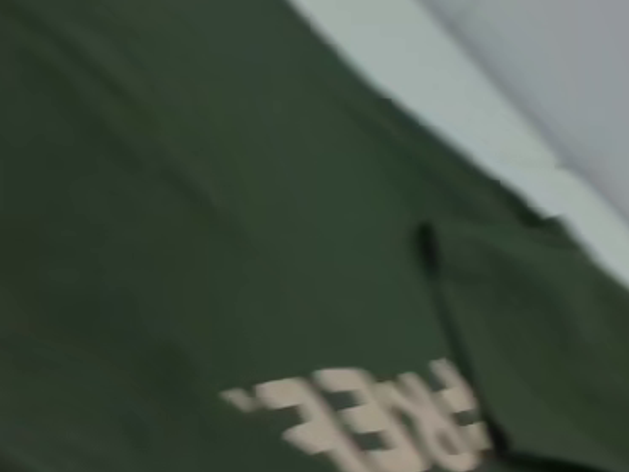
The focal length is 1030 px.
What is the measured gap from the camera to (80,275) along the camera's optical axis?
35.2cm

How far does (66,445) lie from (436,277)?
0.301 metres

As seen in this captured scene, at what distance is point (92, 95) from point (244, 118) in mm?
112

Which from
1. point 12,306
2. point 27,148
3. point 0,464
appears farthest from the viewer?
point 27,148

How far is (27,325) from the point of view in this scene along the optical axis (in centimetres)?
31.5

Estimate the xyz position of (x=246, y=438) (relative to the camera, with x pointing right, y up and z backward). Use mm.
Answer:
(-23, -68, -345)

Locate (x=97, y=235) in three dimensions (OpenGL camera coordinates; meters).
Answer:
(-0.080, 0.001, -0.376)

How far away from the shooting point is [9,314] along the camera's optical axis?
12.33 inches

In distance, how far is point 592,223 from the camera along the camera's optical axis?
0.857 m

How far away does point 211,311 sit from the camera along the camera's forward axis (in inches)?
15.30

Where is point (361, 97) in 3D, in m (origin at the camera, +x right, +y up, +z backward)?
(0.031, 0.092, -0.700)

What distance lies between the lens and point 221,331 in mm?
383

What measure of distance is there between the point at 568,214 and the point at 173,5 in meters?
0.379

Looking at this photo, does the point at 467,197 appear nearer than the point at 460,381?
No

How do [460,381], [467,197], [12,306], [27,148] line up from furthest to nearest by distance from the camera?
[467,197] → [460,381] → [27,148] → [12,306]

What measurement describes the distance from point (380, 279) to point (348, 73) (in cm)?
24.5

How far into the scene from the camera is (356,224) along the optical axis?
54.1 centimetres

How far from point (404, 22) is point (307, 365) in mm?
598

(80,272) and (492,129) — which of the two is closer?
(80,272)

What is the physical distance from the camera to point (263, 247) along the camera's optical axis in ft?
1.489

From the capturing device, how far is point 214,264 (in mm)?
416

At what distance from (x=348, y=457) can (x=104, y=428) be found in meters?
0.107
